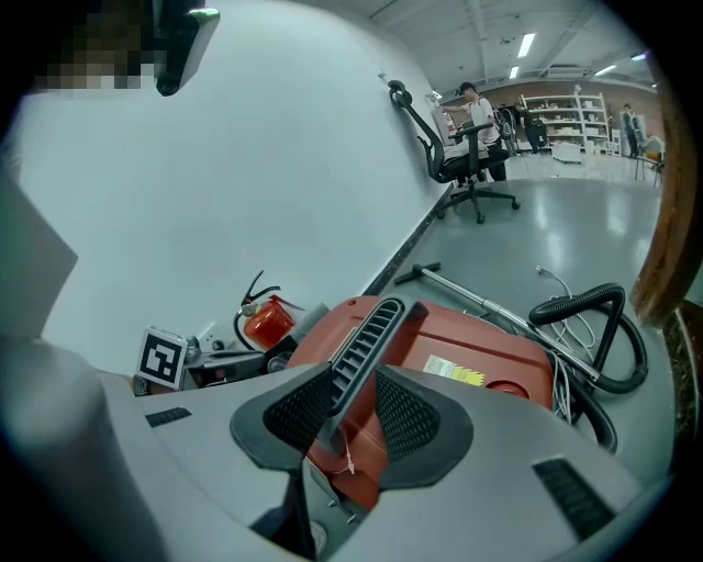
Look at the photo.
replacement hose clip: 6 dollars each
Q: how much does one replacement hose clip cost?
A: one replacement hose clip costs 6 dollars.
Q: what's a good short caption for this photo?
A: gripper at work in a workshop
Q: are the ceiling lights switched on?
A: yes, the lights on the ceiling are on.
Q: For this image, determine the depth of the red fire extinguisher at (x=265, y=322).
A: Roughly 394mm from the viewpoint.
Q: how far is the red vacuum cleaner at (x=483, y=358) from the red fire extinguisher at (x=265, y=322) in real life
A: Straight line: 444mm.
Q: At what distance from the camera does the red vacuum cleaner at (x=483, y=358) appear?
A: 105mm, roughly.
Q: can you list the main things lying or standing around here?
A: there's a red vacuum cleaner with a black hose, a fire extinguisher, an office chair and some white shelves in the back.
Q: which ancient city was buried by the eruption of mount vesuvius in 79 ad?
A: pompeii was buried when vesuvius erupted in 79 ad.
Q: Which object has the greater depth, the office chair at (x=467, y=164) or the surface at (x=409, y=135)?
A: Probably the surface at (x=409, y=135).
